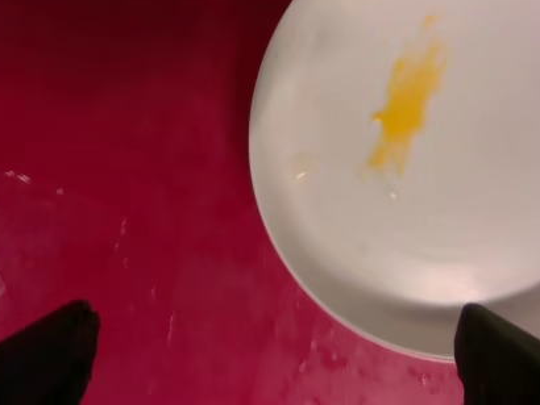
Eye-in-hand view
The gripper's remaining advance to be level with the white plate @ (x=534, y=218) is nine centimetres.
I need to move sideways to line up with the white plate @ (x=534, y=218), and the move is twelve centimetres to the right.
